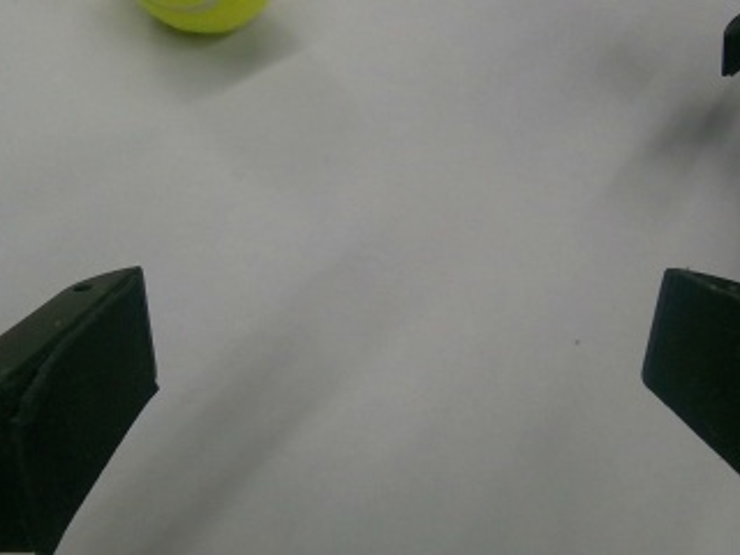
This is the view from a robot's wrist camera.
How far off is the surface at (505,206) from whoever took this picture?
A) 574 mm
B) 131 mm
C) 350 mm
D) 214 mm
D)
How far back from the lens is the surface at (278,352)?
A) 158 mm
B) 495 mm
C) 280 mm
A)
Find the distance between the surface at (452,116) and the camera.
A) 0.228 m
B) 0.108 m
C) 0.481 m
A)
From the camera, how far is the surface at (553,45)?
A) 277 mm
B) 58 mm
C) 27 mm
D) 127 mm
A)
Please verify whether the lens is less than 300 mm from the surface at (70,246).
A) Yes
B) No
A)
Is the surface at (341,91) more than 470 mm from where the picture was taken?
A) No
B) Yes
A)
